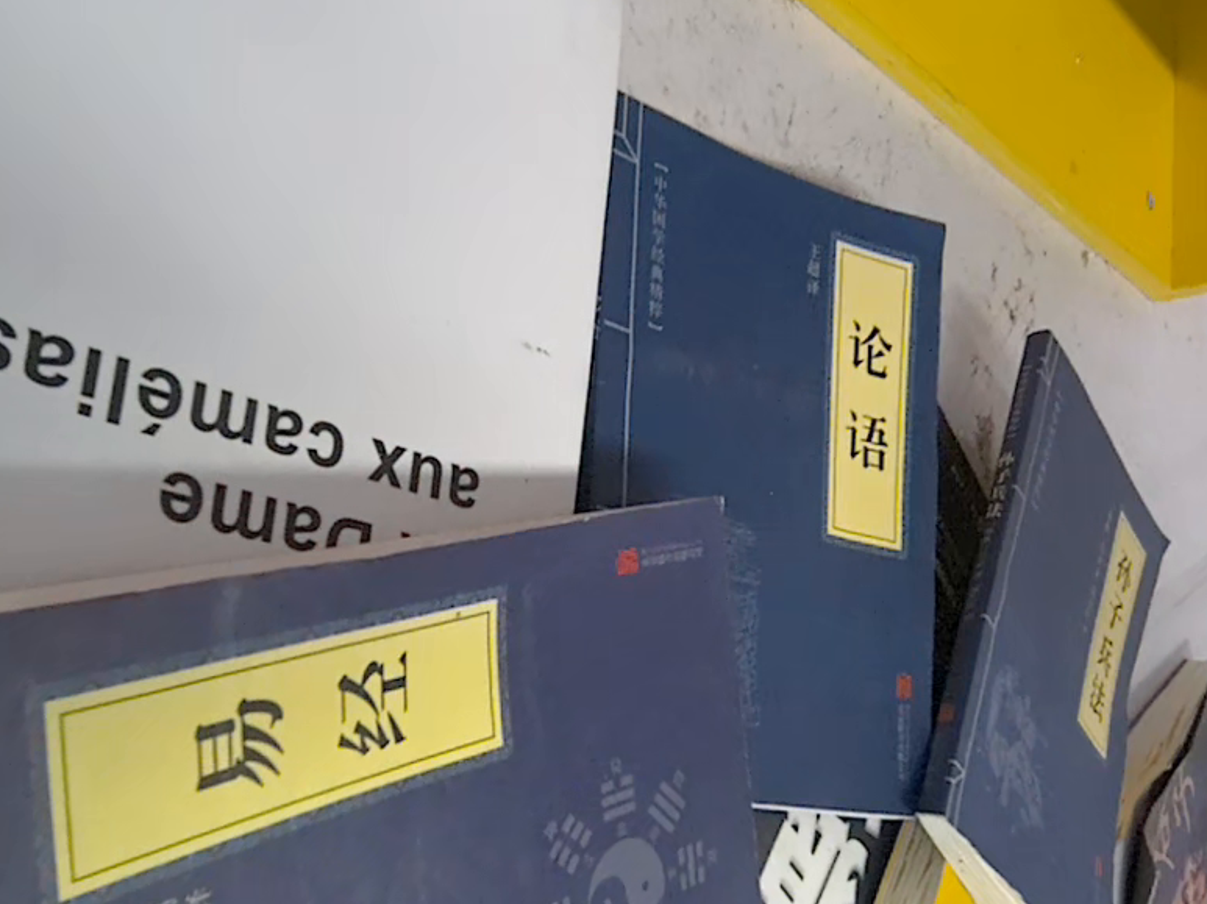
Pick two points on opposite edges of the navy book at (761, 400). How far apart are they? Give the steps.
Actual size ≈ 16.8 cm
Opposite edges: (750, 740), (769, 166)
Size in pixels = √((769 − 750)² + (740 − 166)²) = 574 px
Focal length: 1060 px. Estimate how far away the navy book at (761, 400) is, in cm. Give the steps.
Distance from the camera = focal length × actual size / size in pixels = 1060 × 16.8 / 574 = 31.0 cm
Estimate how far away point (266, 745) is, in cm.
18.2
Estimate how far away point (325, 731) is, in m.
0.192
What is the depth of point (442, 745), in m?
0.212
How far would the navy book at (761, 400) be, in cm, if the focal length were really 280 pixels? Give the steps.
Distance from the camera = focal length × actual size / size in pixels = 280 × 16.8 / 574 = 8.2 cm
